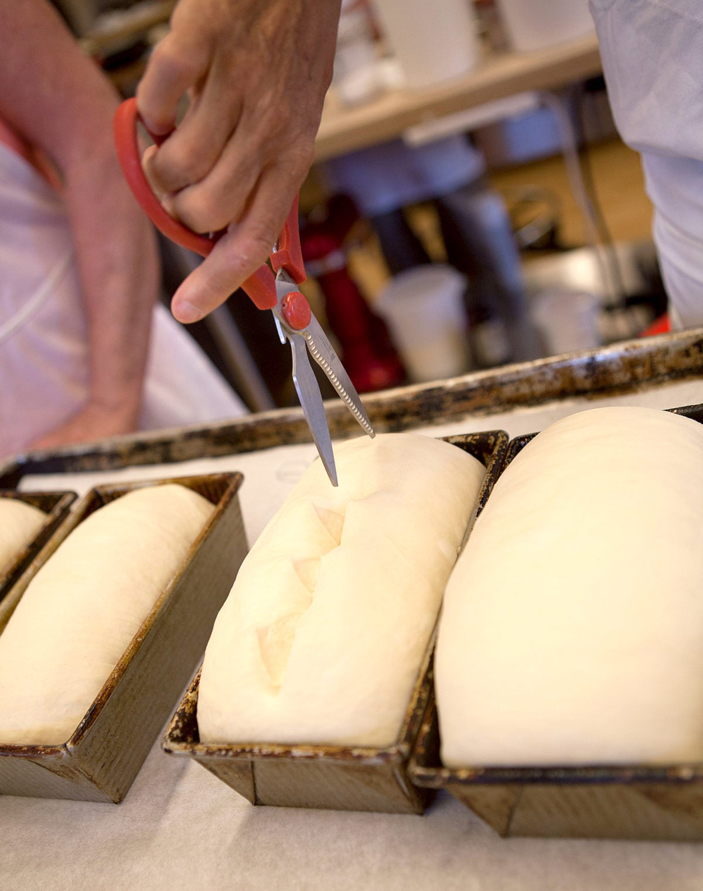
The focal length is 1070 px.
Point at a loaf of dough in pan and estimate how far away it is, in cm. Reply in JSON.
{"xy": [340, 599], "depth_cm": 47.1}
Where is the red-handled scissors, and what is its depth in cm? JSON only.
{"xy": [259, 291], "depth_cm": 52.6}
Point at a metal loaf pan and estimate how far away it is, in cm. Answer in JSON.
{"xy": [329, 762], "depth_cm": 43.7}
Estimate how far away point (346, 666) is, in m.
0.453
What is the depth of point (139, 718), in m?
0.541
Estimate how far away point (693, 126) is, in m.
0.574
